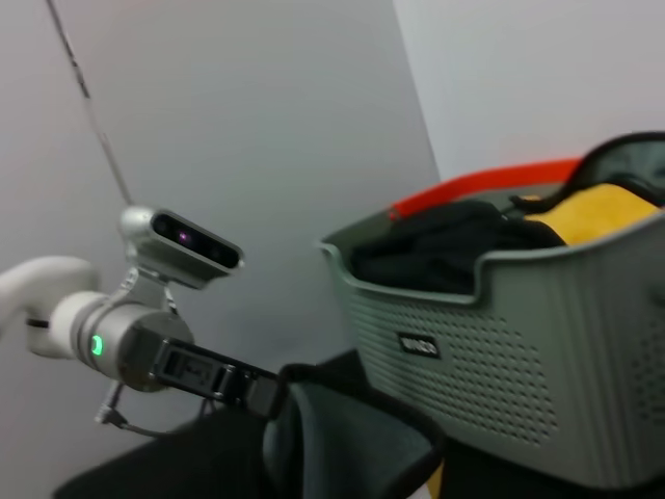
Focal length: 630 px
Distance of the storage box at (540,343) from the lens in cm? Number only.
41.7
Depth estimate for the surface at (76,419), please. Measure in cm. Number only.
72.8
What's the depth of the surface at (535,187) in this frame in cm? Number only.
67.9
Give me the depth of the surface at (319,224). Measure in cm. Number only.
79.3
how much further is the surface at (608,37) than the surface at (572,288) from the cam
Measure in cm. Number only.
18.5
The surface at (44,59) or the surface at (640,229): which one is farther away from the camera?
surface at (44,59)
